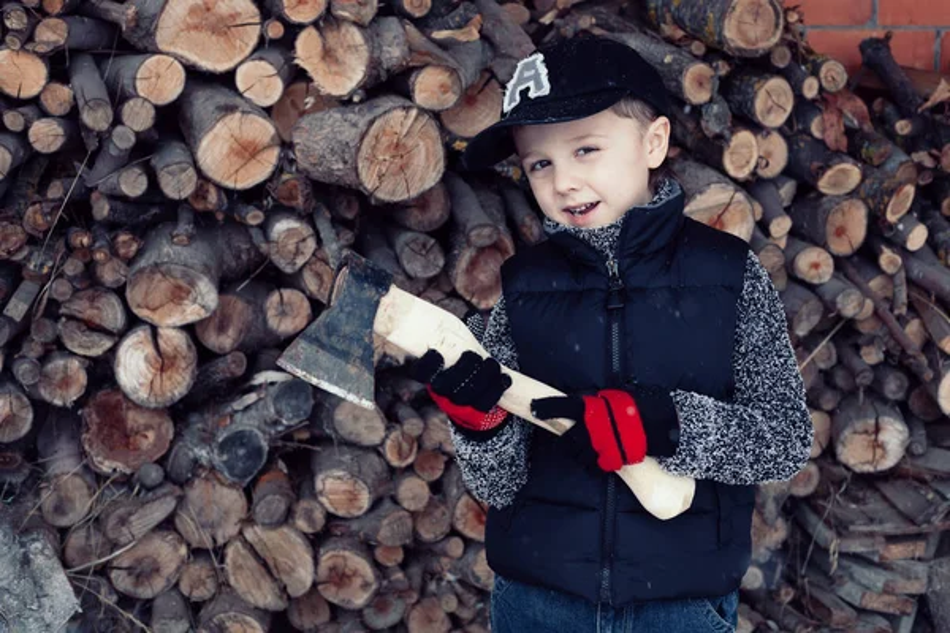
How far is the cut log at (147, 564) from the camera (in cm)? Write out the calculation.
Opposite edges: (117, 590), (183, 541)
Physical size ≈ 22.7 cm
Size in pixels = √((183 - 117)² + (590 - 541)²) = 82 px
Focal length ≈ 1070 px
Depth = focal length × physical size / size in pixels = 1070 × 22.7 / 82 = 296.2 cm
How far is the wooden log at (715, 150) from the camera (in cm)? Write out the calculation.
Opposite edges: (672, 133), (758, 159)
Physical size ≈ 25.5 cm
Size in pixels = √((758 - 672)² + (159 - 133)²) = 90 px
Depth = focal length × physical size / size in pixels = 1070 × 25.5 / 90 = 303.2 cm
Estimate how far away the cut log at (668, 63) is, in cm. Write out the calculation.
Opposite edges: (608, 32), (709, 99)
Physical size ≈ 33.6 cm
Size in pixels = √((709 - 608)² + (99 - 32)²) = 121 px
Depth = focal length × physical size / size in pixels = 1070 × 33.6 / 121 = 297.1 cm
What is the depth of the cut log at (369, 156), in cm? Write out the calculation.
Opposite edges: (293, 149), (445, 149)
Physical size ≈ 38.5 cm
Size in pixels = 445 - 293 = 152 px
Depth = focal length × physical size / size in pixels = 1070 × 38.5 / 152 = 271.0 cm
